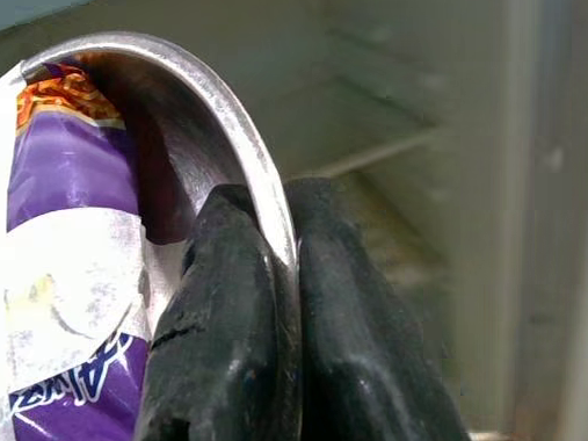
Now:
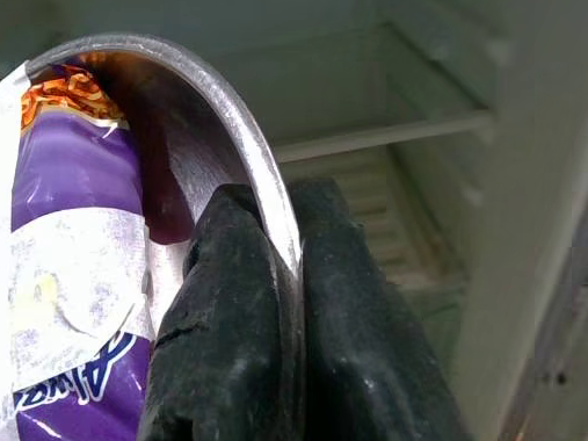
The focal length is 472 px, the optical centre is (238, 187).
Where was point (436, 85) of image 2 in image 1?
[388, 116]
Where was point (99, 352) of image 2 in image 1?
moved
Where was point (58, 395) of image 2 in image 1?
moved
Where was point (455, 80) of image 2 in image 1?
[402, 109]
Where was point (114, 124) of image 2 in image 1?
moved
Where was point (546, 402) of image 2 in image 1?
[533, 351]
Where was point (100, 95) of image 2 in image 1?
moved
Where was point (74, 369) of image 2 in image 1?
moved
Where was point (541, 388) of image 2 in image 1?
[526, 340]
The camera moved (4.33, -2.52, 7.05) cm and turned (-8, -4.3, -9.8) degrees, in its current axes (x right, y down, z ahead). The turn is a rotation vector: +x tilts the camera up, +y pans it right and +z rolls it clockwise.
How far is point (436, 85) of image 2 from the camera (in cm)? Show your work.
Same point in image 1: (388, 116)
Lens distortion: small
Without the rotation = (388, 116) rotated by (8, 4.3, 9.8) degrees = (449, 76)
Disparity in x = 449 - 436 = 13 px
Pixels from centre = 449 - 238 = 211 px
Depth = (focal length · move right - pixels from centre · move ahead) / disparity = (472 · 4.33 - 211 · 7.05) / 13 = (2043.76 - 1487.55) / 13 = 556.21 / 13 = 42.8 cm
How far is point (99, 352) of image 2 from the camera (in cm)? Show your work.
Same point in image 1: it moved, so can't triangulate
Depth ≈ 9.1 cm
